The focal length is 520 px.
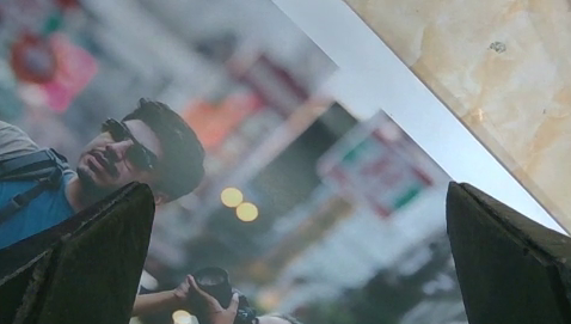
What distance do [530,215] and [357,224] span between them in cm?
7.0

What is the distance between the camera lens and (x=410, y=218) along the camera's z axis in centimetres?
20.6

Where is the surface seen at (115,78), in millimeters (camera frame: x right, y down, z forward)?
(-61, -30, 184)

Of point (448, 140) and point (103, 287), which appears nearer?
point (103, 287)

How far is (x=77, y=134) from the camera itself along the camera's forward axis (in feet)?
0.638

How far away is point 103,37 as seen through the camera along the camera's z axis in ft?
0.582

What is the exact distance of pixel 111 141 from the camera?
0.196 m

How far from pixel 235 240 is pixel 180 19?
0.091 m

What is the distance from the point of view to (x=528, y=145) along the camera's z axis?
0.195 meters

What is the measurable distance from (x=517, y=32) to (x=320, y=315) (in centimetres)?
14.0

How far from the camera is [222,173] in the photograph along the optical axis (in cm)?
20.0

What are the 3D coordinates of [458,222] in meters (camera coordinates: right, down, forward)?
(0.045, 0.016, 0.135)

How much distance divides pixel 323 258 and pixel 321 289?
16 mm

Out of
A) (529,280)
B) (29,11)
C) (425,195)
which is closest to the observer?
(529,280)

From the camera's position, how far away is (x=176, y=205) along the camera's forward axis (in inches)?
8.16

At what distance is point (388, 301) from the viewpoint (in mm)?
225

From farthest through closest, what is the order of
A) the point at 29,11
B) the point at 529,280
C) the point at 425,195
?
the point at 425,195 → the point at 29,11 → the point at 529,280

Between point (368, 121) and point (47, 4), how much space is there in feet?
0.391

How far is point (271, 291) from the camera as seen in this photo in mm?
225

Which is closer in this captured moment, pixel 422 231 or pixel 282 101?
pixel 282 101

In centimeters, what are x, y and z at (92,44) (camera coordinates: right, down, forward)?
(-6.7, -4.1, 17.9)

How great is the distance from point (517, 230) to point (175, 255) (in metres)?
0.150
